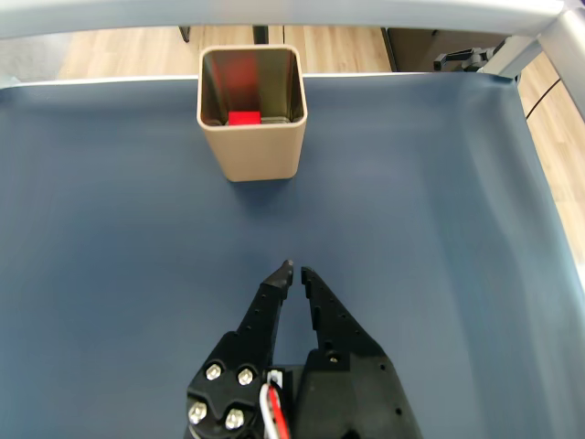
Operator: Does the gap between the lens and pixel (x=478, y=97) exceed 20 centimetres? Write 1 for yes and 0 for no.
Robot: 1
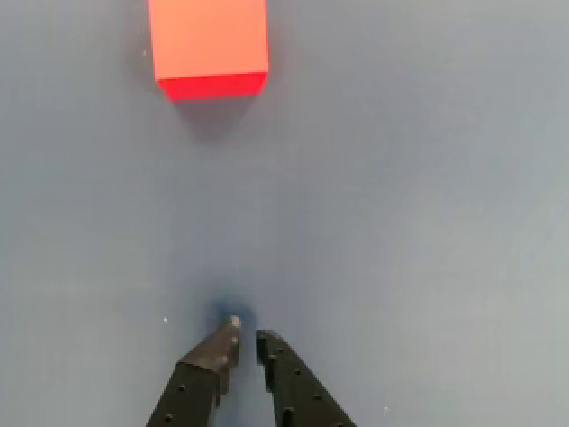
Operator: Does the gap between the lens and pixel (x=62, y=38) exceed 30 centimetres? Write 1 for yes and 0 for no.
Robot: 0
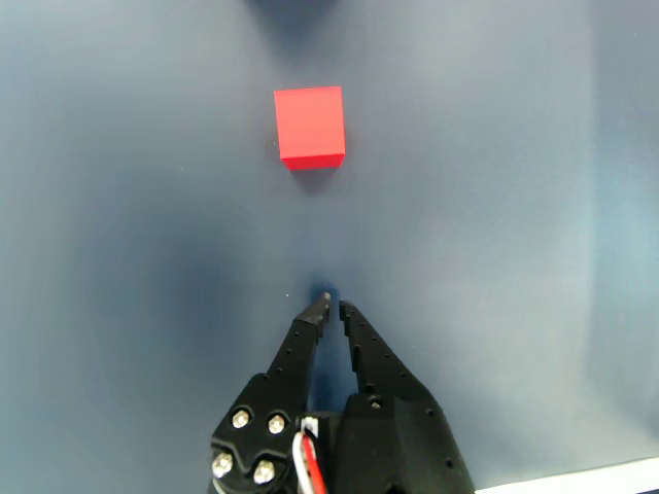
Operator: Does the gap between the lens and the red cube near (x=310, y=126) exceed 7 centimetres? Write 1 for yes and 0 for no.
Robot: 1
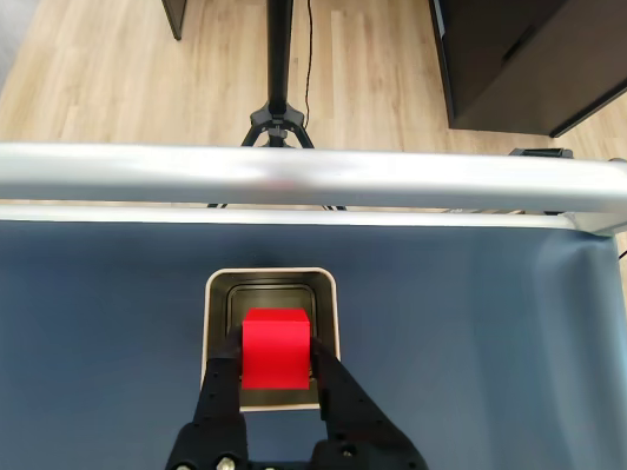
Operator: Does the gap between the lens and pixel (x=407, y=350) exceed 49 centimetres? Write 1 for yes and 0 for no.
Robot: 0
